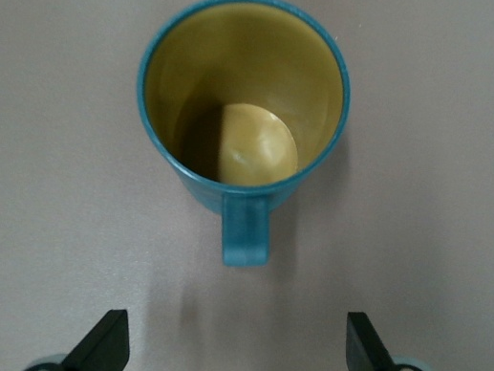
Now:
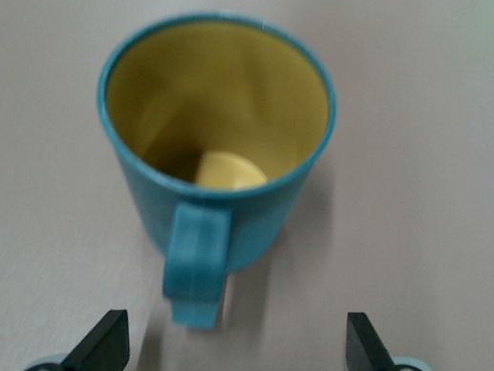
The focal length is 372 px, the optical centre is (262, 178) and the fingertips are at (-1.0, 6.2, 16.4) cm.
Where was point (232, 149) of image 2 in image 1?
[250, 101]
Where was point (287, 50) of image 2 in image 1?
[298, 24]
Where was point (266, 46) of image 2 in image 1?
[277, 20]
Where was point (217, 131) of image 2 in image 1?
[234, 88]
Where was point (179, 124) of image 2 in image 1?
[199, 89]
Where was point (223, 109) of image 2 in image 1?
[238, 71]
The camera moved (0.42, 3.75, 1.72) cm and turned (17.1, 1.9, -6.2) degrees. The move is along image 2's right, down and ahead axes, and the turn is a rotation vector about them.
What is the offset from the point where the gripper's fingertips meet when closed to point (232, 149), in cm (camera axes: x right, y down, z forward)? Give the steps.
In image 1: (250, 101)
Lens distortion: small
With the camera's turn undone = (250, 101) rotated by (-17.1, -1.9, 6.2) degrees = (240, 211)
Disparity in y = 211 - 149 = 62 px
Pixels from centre = 211 - 178 = 33 px
Depth = (focal length * move down - pixels from centre * move ahead) / disparity = (372 * 3.75 - 33 * 1.72) / 62 = (1395 - 56.76) / 62 = 1338.24 / 62 = 21.6 cm
Right of the camera = (x - centre x) * depth / focal length = (232 - 262) * 21.6 / 372 = -1.7 cm
Down from the camera = (y - centre y) * depth / focal length = (149 - 178) * 21.6 / 372 = -1.7 cm
From the fingertips = (right, down, depth) - fingertips = (-1.7, -1.7, 21.6) - (-1.0, 6.2, 16.4) = (-0.7, -7.9, 5.2) cm
Between the fingers? no
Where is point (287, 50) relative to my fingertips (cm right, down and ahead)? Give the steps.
In image 1: (298, 24)
Lens distortion: small
With the camera's turn undone = (298, 24) rotated by (-17.1, -1.9, 6.2) degrees = (293, 147)
Disparity in y = 147 - 50 = 97 px
Pixels from centre = 147 - 178 = -31 px
Depth = (focal length * move down - pixels from centre * move ahead) / disparity = (372 * 3.75 - (-31) * 1.72) / 97 = (1395 - (-53.32)) / 97 = 1448.32 / 97 = 14.9 cm
Right of the camera = (x - centre x) * depth / focal length = (287 - 262) * 14.9 / 372 = 1.0 cm
Down from the camera = (y - centre y) * depth / focal length = (50 - 178) * 14.9 / 372 = -5.1 cm
From the fingertips = (right, down, depth) - fingertips = (1.0, -5.1, 14.9) - (-1.0, 6.2, 16.4) = (2.0, -11.3, -1.5) cm
Between the fingers? no
